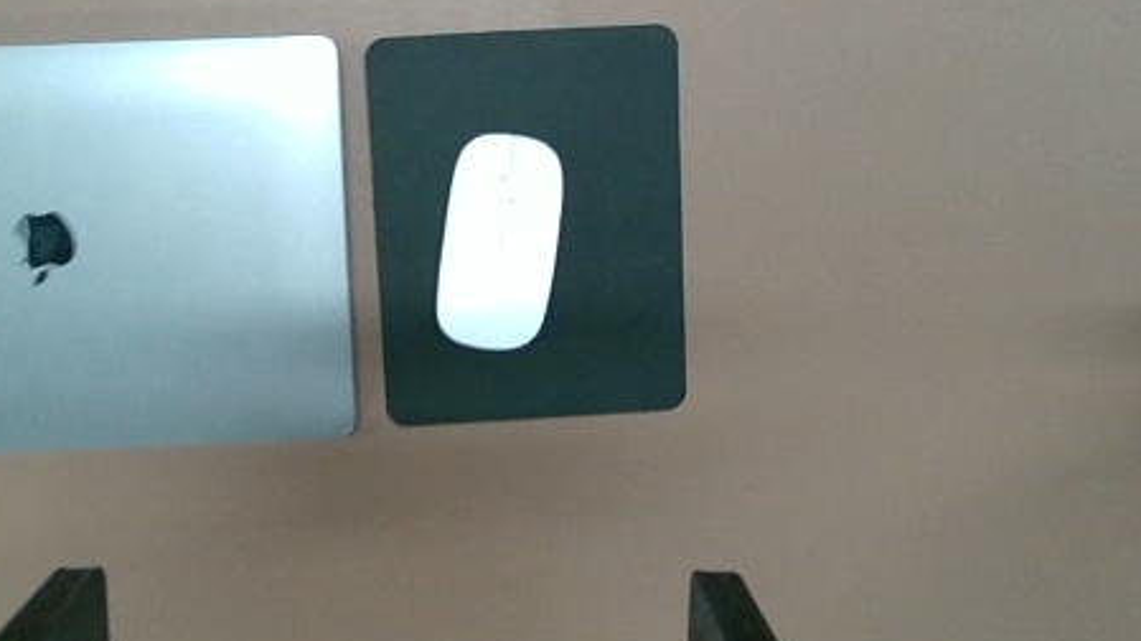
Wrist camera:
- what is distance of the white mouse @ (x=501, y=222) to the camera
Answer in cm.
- Around 52.1 centimeters
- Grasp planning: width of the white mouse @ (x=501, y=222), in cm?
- Around 6.1 centimeters
